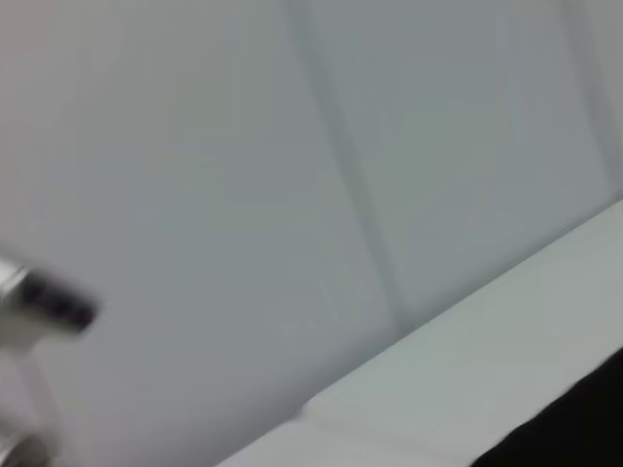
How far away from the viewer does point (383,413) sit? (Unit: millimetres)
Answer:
813 millimetres.
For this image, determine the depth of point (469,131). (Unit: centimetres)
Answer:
About 104.5 centimetres from the camera.
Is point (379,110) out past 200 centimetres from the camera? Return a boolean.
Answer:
false
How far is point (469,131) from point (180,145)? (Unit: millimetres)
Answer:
372 millimetres
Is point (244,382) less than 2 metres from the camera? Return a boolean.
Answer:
true
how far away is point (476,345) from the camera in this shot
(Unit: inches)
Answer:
It's about 34.6 inches away.
